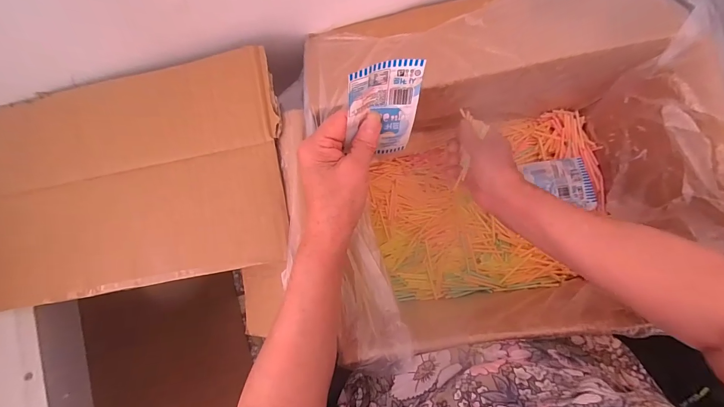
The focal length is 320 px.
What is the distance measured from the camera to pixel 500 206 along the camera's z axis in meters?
0.367

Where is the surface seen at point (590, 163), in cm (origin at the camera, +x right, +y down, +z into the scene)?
(33.8, -5.9, 48.1)

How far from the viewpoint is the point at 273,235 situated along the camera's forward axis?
33.1 centimetres

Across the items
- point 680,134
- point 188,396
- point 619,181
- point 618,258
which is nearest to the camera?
point 618,258

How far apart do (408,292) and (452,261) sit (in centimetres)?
8.2

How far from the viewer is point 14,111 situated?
35.9cm

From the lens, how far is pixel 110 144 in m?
0.358

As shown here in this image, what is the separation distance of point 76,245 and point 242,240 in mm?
185

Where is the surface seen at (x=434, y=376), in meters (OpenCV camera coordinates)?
(0.065, 0.155, 0.291)

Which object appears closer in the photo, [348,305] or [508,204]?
[348,305]

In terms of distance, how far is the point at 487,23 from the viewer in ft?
1.124

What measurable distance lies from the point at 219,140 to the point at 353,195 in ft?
0.586

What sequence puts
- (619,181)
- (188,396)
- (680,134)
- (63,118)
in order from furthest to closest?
(188,396) > (619,181) > (63,118) > (680,134)

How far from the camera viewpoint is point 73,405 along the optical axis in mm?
371

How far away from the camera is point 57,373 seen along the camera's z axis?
362mm

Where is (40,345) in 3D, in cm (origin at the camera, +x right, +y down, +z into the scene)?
(-35.3, 15.6, 35.7)

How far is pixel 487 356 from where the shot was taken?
29.1 cm

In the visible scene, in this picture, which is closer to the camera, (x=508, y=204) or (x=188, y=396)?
(x=508, y=204)

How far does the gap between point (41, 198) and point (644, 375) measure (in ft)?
2.147

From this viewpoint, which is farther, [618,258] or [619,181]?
[619,181]

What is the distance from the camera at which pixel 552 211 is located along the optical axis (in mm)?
326

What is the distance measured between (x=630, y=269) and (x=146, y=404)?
627mm

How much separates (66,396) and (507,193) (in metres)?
0.543
